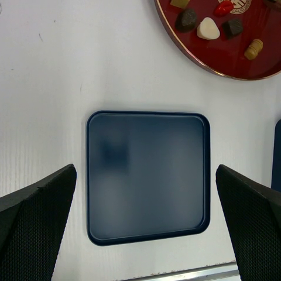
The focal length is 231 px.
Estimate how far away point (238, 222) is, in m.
0.12
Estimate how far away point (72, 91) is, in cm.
30.6
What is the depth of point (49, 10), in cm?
29.7
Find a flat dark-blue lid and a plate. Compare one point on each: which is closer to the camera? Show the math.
Flat dark-blue lid: at (147, 176), depth ~ 33.6 cm
Plate: at (232, 65), depth ~ 37.3 cm
Depths: 33.6 < 37.3
Answer: flat dark-blue lid
